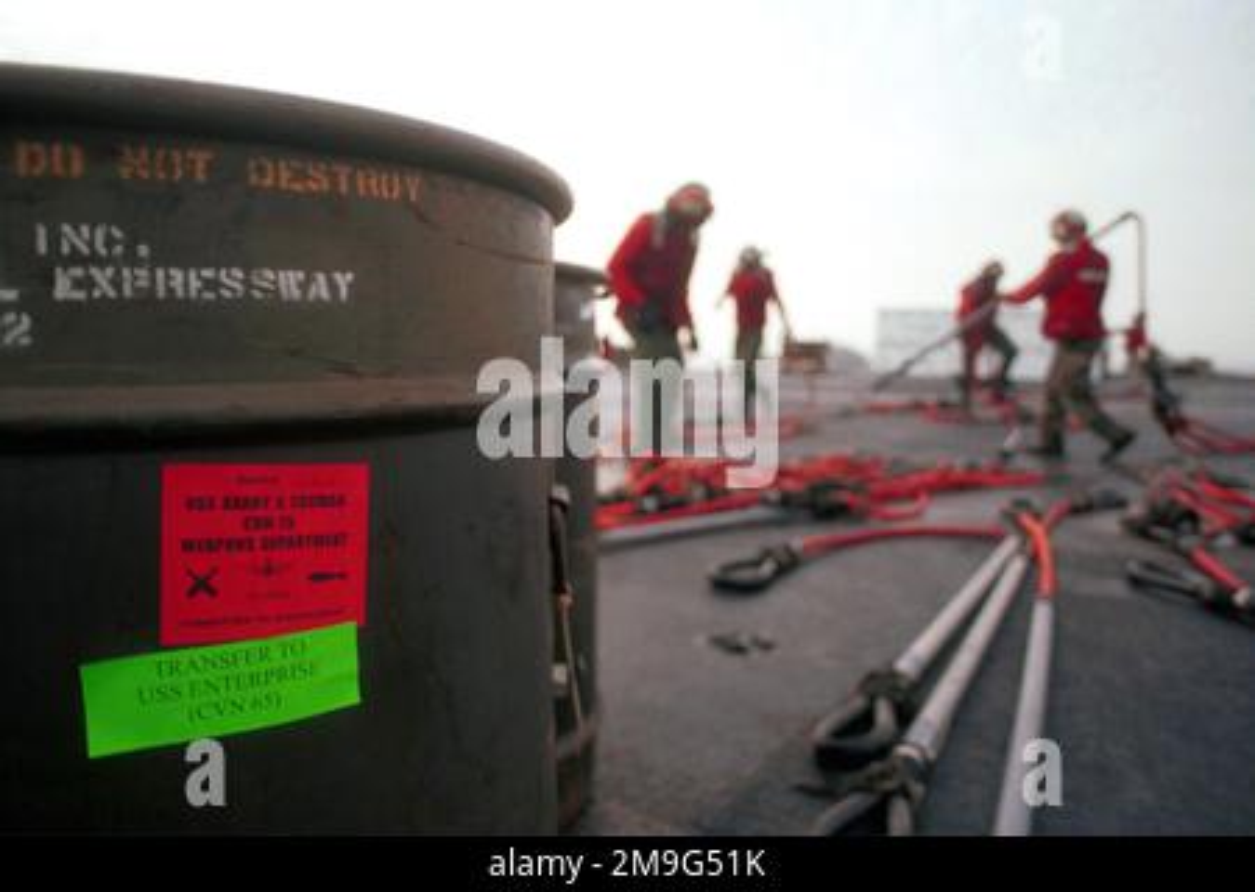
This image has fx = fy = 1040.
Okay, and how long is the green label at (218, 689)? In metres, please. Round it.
0.23 metres
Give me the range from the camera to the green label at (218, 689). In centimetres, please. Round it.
87 centimetres
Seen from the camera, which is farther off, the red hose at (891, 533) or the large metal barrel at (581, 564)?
The red hose
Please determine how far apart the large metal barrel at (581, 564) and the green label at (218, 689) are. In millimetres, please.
549 millimetres
